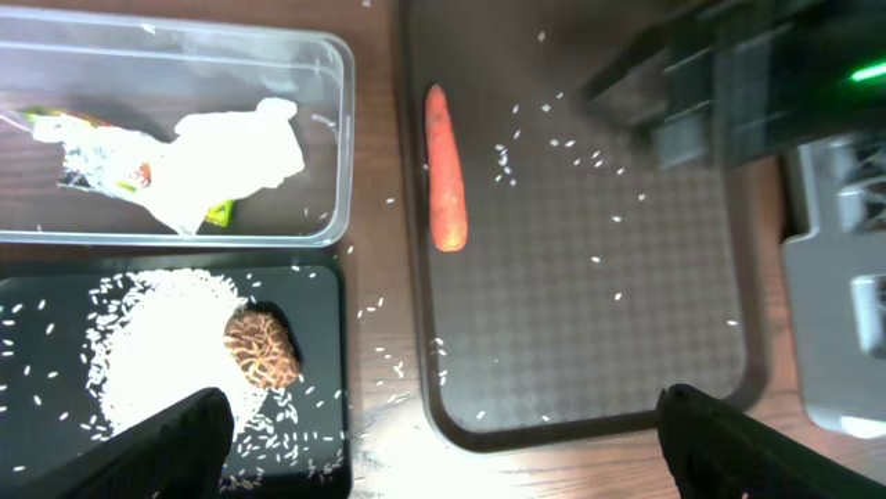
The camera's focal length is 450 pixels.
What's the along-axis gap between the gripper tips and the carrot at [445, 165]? Estimated 27.4 centimeters.
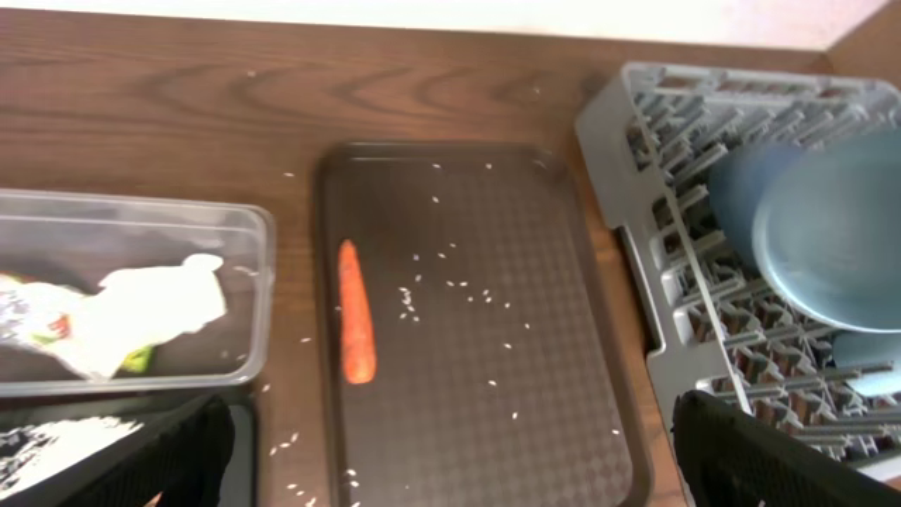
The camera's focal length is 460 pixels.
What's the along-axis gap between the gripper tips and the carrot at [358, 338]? Estimated 25.3 centimeters.
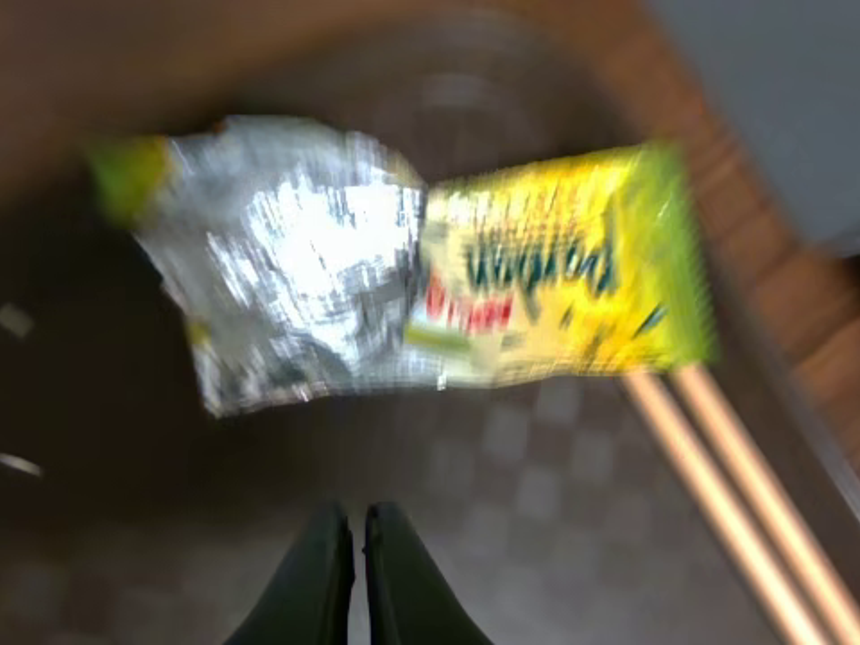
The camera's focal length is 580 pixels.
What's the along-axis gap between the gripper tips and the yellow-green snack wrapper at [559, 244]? Estimated 7.7 centimeters.
